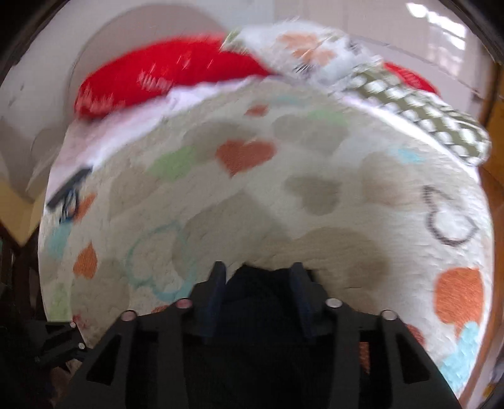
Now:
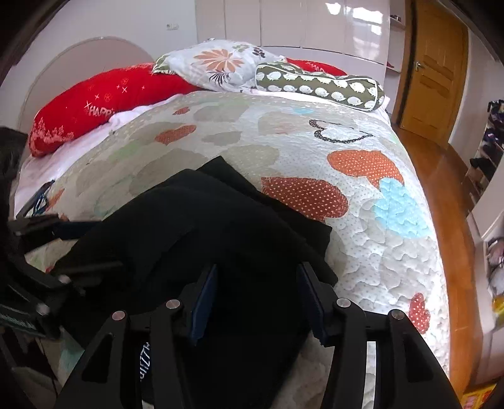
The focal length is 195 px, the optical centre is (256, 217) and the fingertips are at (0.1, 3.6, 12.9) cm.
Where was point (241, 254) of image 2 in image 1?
out of view
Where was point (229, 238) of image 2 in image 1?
out of view
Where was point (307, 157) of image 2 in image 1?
[413, 287]
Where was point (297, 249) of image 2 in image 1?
out of view
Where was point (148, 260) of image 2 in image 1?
out of view
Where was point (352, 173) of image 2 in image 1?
[446, 318]
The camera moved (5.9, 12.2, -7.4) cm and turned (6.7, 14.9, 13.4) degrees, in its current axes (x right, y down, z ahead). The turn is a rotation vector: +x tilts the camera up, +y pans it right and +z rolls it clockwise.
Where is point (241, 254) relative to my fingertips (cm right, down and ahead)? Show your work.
Match in image 1: out of view, so can't triangulate
Depth ≈ 11.8 cm
Right of the camera = (x − centre x) × depth / focal length = (241 − 256) × 11.8 / 195 = -0.9 cm
Down from the camera = (y − centre y) × depth / focal length = (254 − 217) × 11.8 / 195 = 2.2 cm
Offset = (right, down, depth) − fingertips = (-0.9, 2.2, 11.8) − (0.1, 3.6, 12.9) = (-1.0, -1.4, -1.1) cm
Is that point where the fingertips would close? maybe
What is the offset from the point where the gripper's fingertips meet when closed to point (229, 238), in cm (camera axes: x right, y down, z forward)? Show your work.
Match in image 1: out of view, so can't triangulate
Depth ≈ 12.1 cm
Right of the camera = (x − centre x) × depth / focal length = (229 − 256) × 12.1 / 195 = -1.7 cm
Down from the camera = (y − centre y) × depth / focal length = (238 − 217) × 12.1 / 195 = 1.3 cm
Offset = (right, down, depth) − fingertips = (-1.7, 1.3, 12.1) − (0.1, 3.6, 12.9) = (-1.8, -2.3, -0.8) cm
Is that point where the fingertips would close? no
